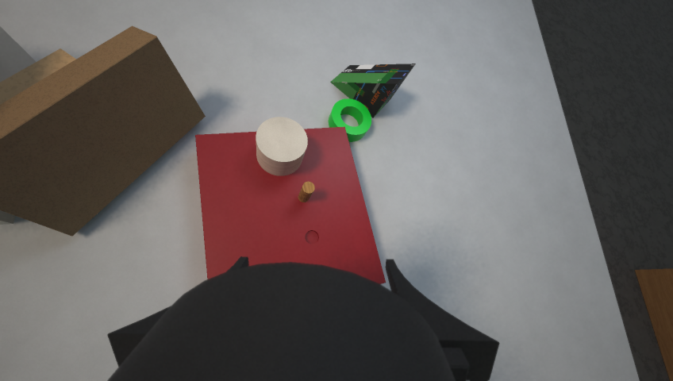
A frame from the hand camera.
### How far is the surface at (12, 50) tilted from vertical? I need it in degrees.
0 degrees

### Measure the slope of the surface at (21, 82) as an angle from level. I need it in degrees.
0 degrees

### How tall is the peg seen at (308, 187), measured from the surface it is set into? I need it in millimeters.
31 millimeters

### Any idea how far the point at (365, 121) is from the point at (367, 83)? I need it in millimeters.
47 millimeters

